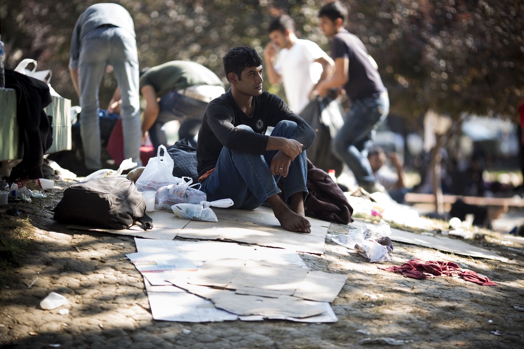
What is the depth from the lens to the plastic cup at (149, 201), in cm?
447.7
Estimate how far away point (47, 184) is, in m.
5.02
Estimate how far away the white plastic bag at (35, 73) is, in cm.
503.9
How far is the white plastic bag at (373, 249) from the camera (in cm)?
402.0
